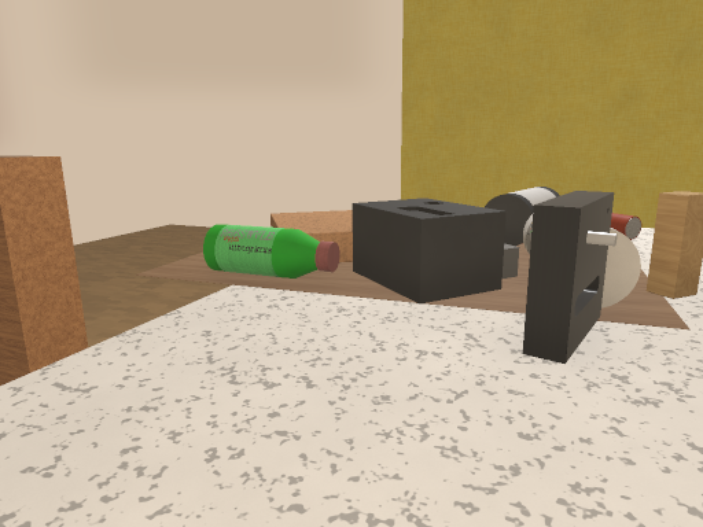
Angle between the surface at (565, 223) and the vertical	0°
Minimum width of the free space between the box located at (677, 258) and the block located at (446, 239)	12.9 centimetres
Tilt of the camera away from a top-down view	76°
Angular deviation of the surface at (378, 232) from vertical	0°
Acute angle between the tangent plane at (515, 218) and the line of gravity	0°
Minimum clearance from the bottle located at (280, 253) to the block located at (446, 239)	2.4 centimetres
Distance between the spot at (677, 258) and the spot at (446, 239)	19.7 centimetres
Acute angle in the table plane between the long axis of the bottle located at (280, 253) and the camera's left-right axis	23°
